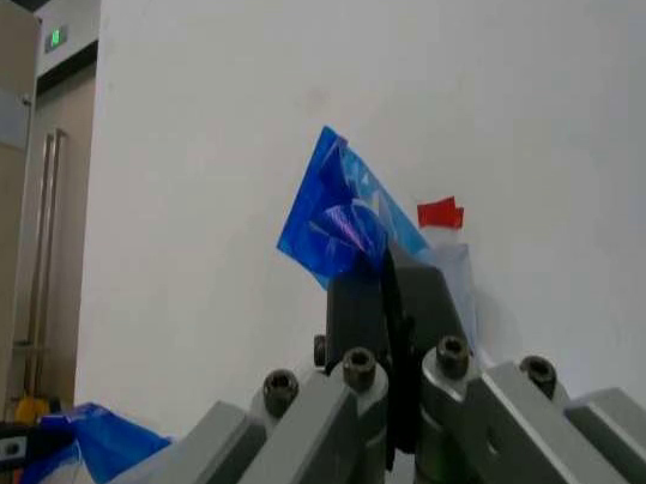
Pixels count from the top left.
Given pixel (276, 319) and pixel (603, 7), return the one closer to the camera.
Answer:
pixel (603, 7)
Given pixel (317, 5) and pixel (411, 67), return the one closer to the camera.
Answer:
pixel (411, 67)
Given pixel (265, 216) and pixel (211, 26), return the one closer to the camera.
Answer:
pixel (265, 216)
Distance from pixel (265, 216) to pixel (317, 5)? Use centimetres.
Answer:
about 27.6 cm
